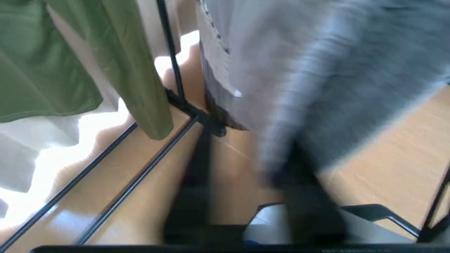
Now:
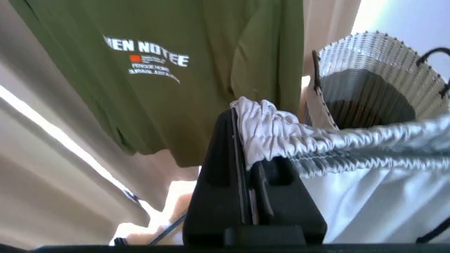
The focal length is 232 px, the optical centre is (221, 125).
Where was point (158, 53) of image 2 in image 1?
out of view
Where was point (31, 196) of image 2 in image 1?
out of view
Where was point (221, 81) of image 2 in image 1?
out of view
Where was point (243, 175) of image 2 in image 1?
on the gripper
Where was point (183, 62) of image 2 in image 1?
out of view
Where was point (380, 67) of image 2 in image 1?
out of view
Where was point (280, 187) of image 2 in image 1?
on the gripper
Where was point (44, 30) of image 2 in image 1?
out of view
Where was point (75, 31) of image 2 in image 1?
out of view
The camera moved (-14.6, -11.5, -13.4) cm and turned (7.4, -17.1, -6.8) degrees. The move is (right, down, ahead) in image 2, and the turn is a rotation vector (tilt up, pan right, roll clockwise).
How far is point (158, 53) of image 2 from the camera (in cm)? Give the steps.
Same point in image 1: out of view, so can't triangulate
Depth ≈ 34.8 cm
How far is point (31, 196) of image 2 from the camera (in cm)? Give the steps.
Same point in image 1: out of view, so can't triangulate
Depth ≈ 59.1 cm
